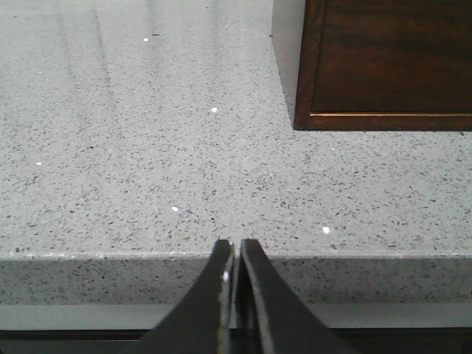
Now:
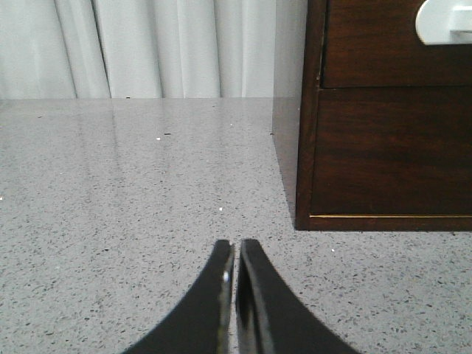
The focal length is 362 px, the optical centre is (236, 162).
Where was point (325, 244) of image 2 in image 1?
[325, 143]
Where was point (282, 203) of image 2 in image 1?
[281, 105]
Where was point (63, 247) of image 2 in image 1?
[44, 144]
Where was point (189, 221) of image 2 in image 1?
[180, 121]
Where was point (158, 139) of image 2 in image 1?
[145, 39]
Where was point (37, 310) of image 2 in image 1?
[19, 204]
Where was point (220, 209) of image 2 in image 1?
[214, 109]
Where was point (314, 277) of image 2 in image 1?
[312, 174]
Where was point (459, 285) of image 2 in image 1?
[466, 182]
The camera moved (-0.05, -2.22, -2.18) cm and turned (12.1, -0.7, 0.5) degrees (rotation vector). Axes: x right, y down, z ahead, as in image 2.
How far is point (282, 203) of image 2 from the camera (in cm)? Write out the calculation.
Match in image 1: (281, 105)
Lens distortion: small
Corrected for the turn = (281, 105) rotated by (-12.1, 0.7, -0.5) degrees = (285, 181)
Disparity in y = 181 - 203 = -22 px
Pixels from centre = 181 - 162 = 19 px
Depth = (focal length * move down - pixels from centre * move ahead) / disparity = (362 * (-2.22) - 19 * (-2.18)) / (-22) = (-803.64 - (-41.42)) / (-22) = -762.22 / (-22) = 34.6 cm
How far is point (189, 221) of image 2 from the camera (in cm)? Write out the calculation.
Match in image 1: (180, 121)
Lens distortion: small
Corrected for the turn = (180, 121) rotated by (-12.1, 0.7, -0.5) degrees = (185, 198)
Disparity in y = 198 - 221 = -23 px
Pixels from centre = 198 - 162 = 36 px
Depth = (focal length * move down - pixels from centre * move ahead) / disparity = (362 * (-2.22) - 36 * (-2.18)) / (-23) = (-803.64 - (-78.48)) / (-23) = -725.16 / (-23) = 31.5 cm
